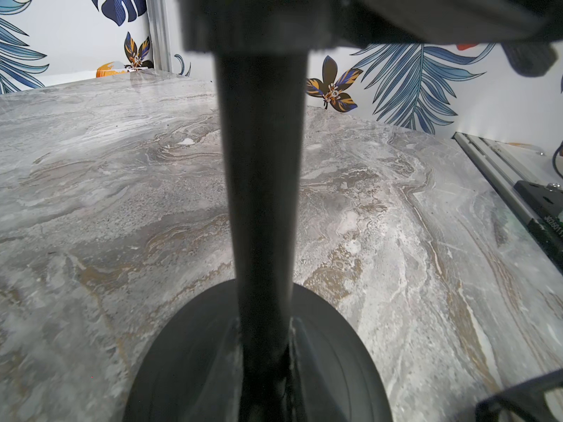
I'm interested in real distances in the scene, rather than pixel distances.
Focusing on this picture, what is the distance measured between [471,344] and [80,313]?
0.758ft

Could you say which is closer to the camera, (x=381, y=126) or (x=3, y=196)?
(x=3, y=196)

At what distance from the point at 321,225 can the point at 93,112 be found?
353 millimetres

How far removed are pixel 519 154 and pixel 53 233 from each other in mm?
671

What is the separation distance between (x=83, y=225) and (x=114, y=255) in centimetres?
4.2

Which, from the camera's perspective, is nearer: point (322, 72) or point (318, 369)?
point (318, 369)

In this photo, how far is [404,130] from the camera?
47.3 cm

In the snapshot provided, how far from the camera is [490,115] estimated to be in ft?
1.561

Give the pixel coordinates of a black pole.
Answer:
(261, 182)

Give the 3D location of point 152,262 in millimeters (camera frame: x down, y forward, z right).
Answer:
(33, 158, -88)

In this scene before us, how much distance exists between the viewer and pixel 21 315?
0.119 metres

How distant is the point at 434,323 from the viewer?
16.4 cm

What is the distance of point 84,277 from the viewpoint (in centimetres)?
14.1

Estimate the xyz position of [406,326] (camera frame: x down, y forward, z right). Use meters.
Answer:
(0.068, 0.158, 0.079)

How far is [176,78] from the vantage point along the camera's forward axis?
0.522 m

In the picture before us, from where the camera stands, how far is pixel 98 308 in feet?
0.426

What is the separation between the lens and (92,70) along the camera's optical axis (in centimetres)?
46.7

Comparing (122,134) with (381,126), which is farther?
(381,126)
